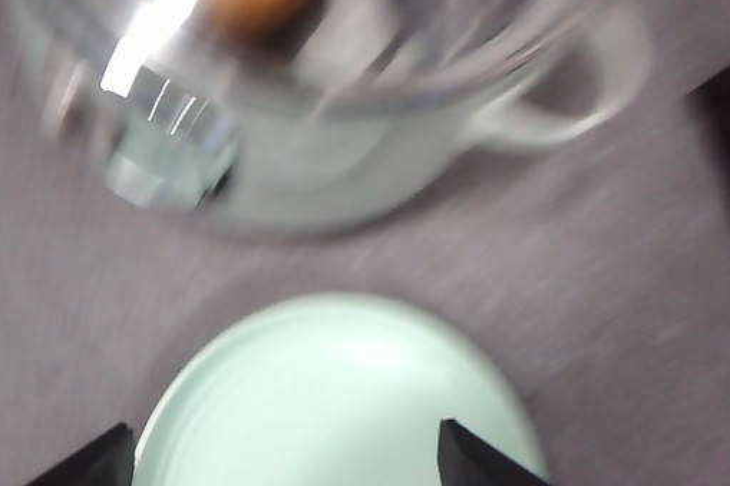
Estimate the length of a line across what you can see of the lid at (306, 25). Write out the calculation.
True size ≈ 17.8 cm
Edge pixels: (89, 25), (571, 25)
Apparent size = 571 - 89 = 482 px
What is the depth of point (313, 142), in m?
0.241
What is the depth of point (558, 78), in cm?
40.0
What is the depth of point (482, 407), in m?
0.326
